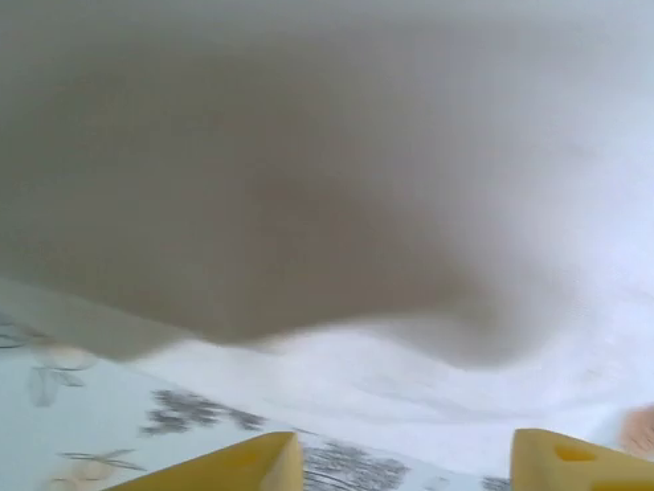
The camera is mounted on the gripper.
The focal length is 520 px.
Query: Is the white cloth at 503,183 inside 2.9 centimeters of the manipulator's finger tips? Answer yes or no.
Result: No.
